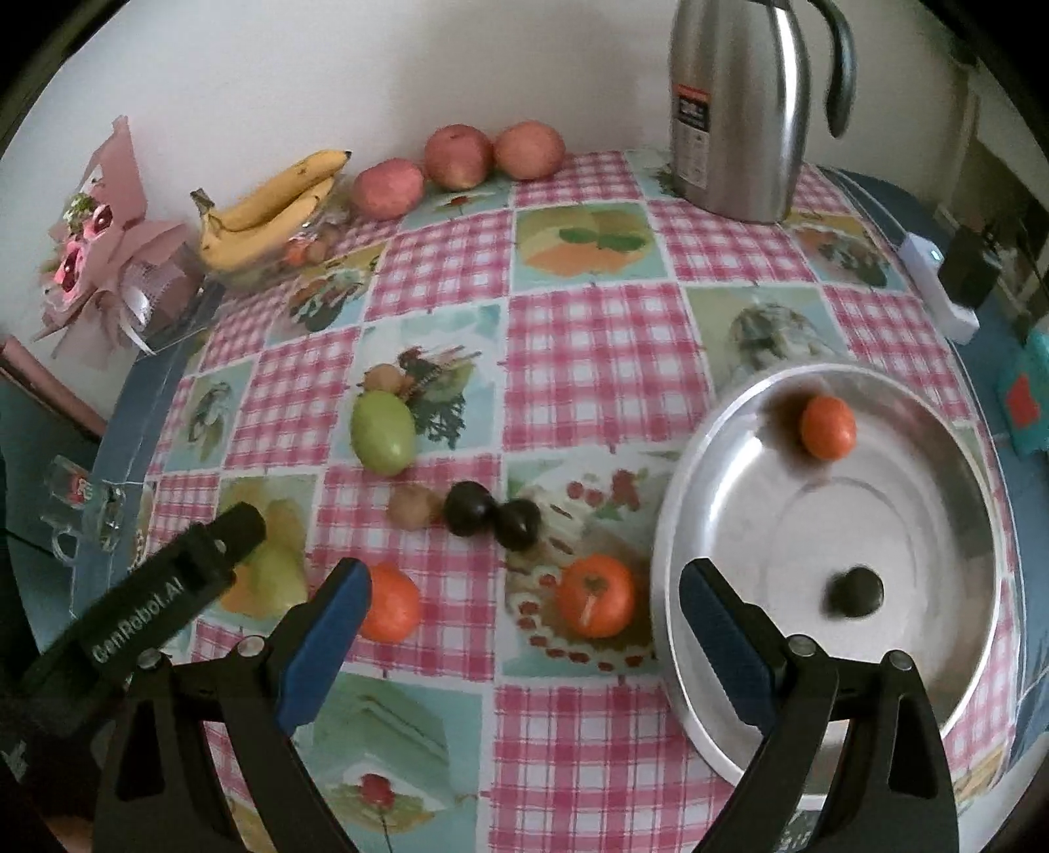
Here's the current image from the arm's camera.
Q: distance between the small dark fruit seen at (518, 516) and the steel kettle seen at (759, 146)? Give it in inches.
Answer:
13 in
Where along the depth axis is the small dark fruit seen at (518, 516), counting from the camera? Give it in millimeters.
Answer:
187 mm
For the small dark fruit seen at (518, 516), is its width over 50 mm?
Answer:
No
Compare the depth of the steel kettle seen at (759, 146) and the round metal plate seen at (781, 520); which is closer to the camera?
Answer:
The round metal plate
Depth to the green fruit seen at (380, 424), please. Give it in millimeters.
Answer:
210 mm
